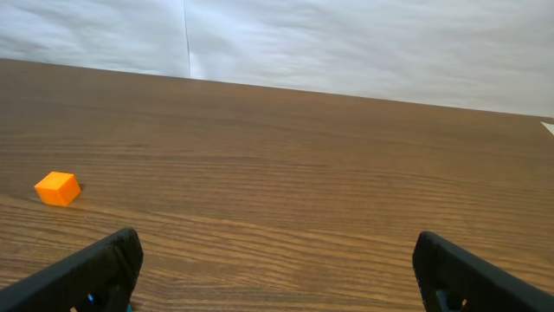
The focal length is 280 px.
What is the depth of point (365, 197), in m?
0.363
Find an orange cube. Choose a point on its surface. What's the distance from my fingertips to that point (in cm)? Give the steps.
Where the fingertips would meet: pixel (276, 246), depth: about 9.9 cm
Orange cube: pixel (58, 190), depth: about 30.1 cm
Ahead = object depth - fingertip depth = 30.1 - 9.9 = 20.2 cm
Right of the fingertips: about -23.3 cm
Down from the fingertips: about 0.3 cm
Distance = sqrt(ahead^2 + right^2 + down^2) = sqrt(20.2^2 + (-23.3)^2 + 0.3^2) = 30.8 cm
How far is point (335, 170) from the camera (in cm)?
40.5
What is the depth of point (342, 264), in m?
0.280
